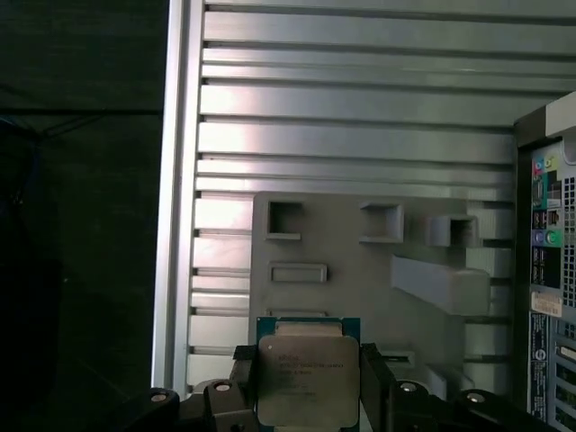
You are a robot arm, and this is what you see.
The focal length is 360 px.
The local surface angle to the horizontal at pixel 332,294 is 1°.
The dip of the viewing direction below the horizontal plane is 87°.
